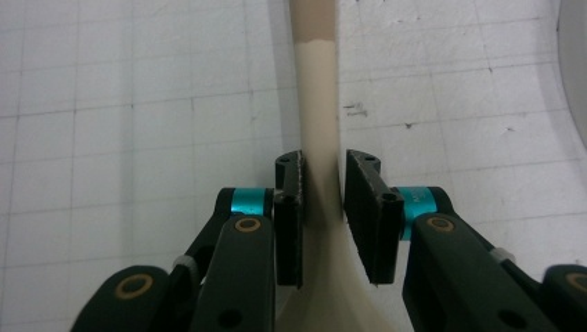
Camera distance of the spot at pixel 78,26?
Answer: Looks like 12.7 cm.
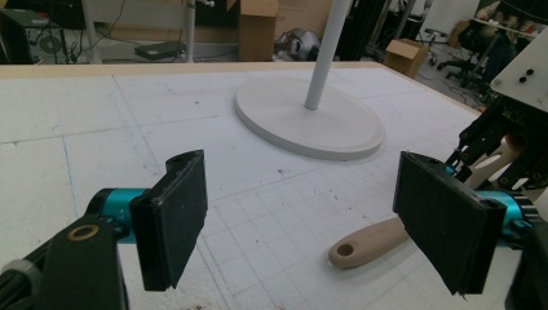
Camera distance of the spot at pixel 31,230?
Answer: Looks like 17.9 cm.
